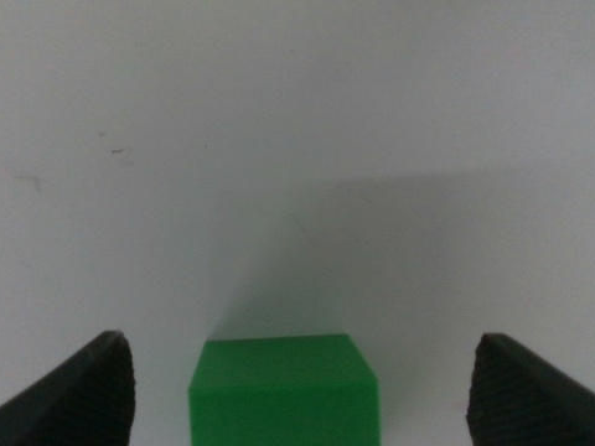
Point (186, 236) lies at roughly 19.0 centimetres from the camera.
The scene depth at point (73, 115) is 18.6 centimetres.
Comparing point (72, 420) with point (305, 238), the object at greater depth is point (305, 238).
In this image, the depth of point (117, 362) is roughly 10.6 centimetres.
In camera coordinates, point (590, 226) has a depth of 19.7 centimetres.
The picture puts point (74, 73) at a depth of 18.6 centimetres.
